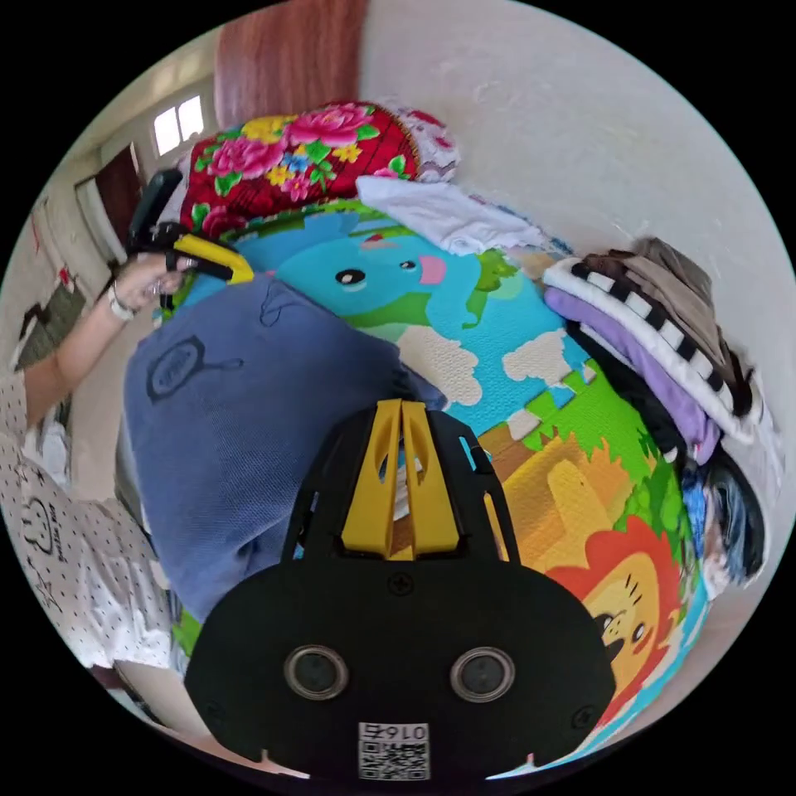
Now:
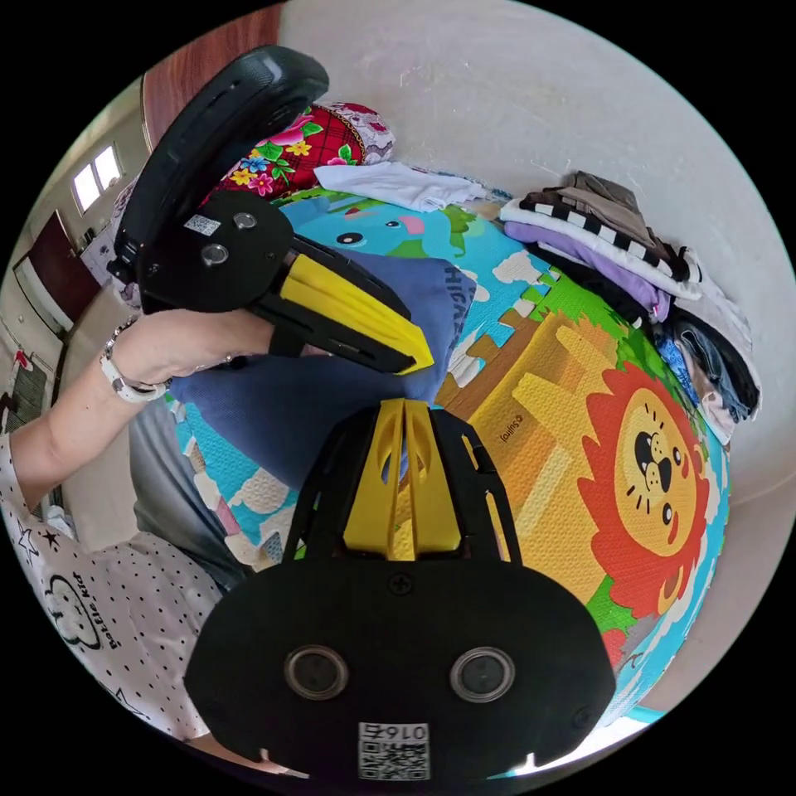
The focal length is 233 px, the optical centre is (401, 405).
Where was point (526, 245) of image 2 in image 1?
[566, 323]
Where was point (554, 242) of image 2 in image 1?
[601, 328]
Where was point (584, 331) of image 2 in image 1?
[593, 469]
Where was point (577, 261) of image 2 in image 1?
[623, 361]
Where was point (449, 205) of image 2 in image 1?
[490, 249]
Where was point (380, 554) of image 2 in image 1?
on the gripper
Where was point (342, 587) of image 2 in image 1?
on the gripper
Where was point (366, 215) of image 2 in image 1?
[386, 246]
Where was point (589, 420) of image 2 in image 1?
hidden
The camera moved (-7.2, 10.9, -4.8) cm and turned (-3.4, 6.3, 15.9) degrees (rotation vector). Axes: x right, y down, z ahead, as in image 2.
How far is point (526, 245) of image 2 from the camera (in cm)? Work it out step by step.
In image 1: (566, 323)
Lens distortion: too large to triangulate
Depth by eye ≈ 36.0 cm
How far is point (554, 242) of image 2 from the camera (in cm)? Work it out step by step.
In image 1: (601, 328)
Lens distortion: too large to triangulate
Depth by eye ≈ 31.1 cm
